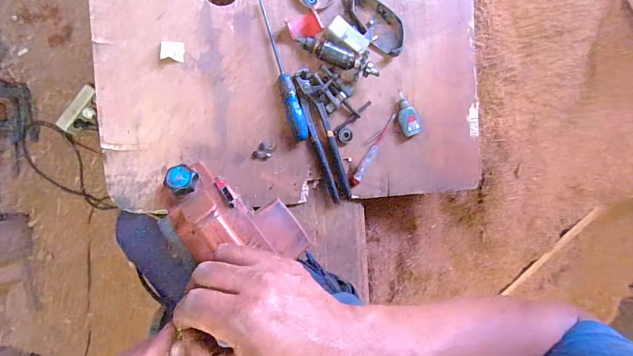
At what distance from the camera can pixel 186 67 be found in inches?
21.55

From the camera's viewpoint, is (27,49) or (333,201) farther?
(27,49)

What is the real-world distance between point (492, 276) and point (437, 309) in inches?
23.23

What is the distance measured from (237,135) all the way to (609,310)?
1.04 meters

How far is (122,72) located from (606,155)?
99.8 centimetres

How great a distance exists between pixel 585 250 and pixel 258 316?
109.6 centimetres

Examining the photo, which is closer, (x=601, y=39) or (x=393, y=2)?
(x=393, y=2)

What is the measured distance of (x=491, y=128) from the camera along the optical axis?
28.75 inches

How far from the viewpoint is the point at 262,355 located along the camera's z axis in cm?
21.7

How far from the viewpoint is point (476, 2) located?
66.8cm

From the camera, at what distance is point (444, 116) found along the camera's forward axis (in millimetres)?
661

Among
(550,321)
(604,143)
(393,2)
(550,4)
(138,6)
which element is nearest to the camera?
(550,321)

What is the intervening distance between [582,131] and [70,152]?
1.44m

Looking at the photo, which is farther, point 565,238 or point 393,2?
point 565,238

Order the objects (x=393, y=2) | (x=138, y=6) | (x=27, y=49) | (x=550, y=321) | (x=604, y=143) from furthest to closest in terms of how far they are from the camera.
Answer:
(x=27, y=49), (x=604, y=143), (x=393, y=2), (x=138, y=6), (x=550, y=321)

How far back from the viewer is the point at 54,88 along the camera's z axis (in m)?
1.14

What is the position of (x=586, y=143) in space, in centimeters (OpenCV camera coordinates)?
(61.2, -7.8, 80.9)

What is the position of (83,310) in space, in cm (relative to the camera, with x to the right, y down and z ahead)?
(-77.5, 44.0, 118.9)

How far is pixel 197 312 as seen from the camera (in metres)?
0.23

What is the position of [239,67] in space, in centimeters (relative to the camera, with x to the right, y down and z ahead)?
(-12.3, -17.7, 57.2)

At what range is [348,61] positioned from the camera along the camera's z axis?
0.57m

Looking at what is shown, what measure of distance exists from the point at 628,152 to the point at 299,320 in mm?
935

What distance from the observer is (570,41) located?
752mm
